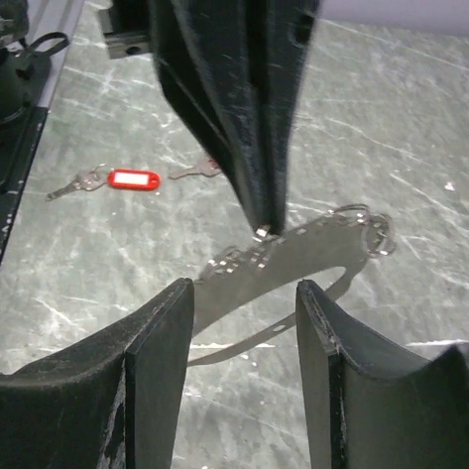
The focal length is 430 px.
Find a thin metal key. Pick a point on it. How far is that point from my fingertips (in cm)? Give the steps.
Where the fingertips would meet: pixel (244, 290), depth ≈ 14.9 cm
Thin metal key: pixel (88, 180), depth ≈ 40.2 cm
Forward = object depth − fingertip depth = 40.2 − 14.9 = 25.3 cm
Right of the fingertips ≈ -15.6 cm
Down from the fingertips ≈ -7.0 cm
Straight-line distance = √(forward² + right² + down²) = √(25.3² + (-15.6)² + (-7.0)²) = 30.5 cm
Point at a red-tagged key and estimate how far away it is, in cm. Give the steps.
Location: (123, 178)
Edge pixels: (108, 178), (159, 181)
Apparent span = √((159 − 108)² + (181 − 178)²) = 51 px
True span ≈ 4.7 cm
Distance from the camera = focal length × true span ÷ apparent span = 430 × 4.7 ÷ 51 = 39.6 cm
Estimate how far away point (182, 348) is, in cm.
12.4
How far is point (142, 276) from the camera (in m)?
0.36
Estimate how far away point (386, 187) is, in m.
0.46
